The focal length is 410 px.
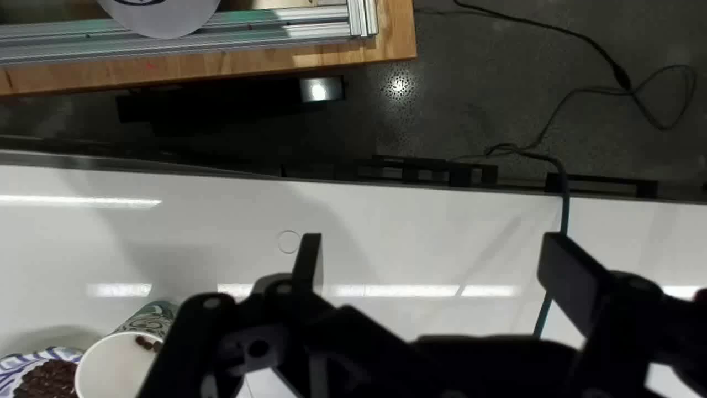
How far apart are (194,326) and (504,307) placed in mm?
530

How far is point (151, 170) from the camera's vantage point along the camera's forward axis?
456 millimetres

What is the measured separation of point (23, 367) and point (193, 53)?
40.7 cm

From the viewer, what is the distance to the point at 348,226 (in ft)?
1.64

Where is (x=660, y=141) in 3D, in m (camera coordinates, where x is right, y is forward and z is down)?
(1.172, 1.563, -0.235)

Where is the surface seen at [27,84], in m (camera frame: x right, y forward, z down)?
(-0.414, 0.510, -0.147)

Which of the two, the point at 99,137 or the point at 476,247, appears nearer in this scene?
the point at 476,247

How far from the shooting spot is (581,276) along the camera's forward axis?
131 mm

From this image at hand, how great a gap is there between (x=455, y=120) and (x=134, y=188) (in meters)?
1.16

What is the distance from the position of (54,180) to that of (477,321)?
535 millimetres

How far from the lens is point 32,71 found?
0.51 m

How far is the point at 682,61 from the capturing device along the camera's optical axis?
1.52 metres

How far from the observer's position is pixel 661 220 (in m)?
0.58

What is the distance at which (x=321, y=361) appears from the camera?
0.307 ft

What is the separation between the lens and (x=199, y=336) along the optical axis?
0.313 feet

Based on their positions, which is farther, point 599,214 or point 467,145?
point 467,145

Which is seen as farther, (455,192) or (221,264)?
(455,192)

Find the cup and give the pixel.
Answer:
(114, 365)
